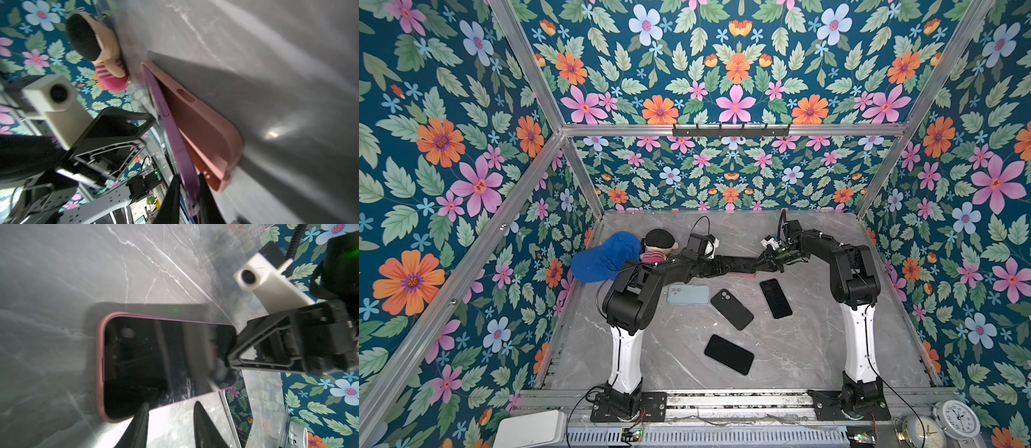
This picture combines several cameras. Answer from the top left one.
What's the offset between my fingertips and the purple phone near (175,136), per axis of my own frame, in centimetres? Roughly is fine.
left 1, up 4 and forward 0
